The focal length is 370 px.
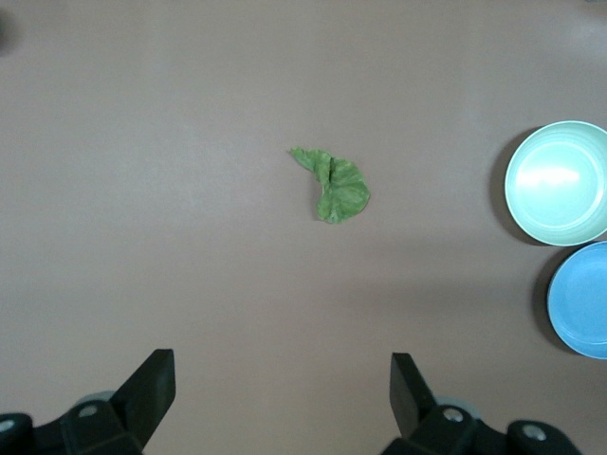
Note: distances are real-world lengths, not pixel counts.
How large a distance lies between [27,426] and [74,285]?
2.015 feet

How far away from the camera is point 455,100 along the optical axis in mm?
592

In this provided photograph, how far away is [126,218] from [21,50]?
317mm

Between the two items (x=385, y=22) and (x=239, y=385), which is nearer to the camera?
(x=385, y=22)

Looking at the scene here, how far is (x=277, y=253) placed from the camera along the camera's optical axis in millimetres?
614

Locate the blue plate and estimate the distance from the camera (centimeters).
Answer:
[582, 298], 60.4 centimeters

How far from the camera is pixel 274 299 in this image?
2.032 feet

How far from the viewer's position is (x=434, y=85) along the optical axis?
1.939ft

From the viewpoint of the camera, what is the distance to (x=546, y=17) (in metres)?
0.581

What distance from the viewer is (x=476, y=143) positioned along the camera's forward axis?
23.49 inches

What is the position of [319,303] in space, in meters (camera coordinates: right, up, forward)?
(0.021, -0.121, 0.619)

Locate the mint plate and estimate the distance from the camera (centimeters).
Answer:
[560, 183], 58.7 centimeters

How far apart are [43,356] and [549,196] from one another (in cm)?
89.3

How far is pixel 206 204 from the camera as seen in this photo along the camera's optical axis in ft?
1.998

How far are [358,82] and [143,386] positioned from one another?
57.0 cm

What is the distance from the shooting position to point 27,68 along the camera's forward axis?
59.6 cm

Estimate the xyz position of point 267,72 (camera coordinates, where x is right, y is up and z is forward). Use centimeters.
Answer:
(-6.2, 25.8, 59.2)

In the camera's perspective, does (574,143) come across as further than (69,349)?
No
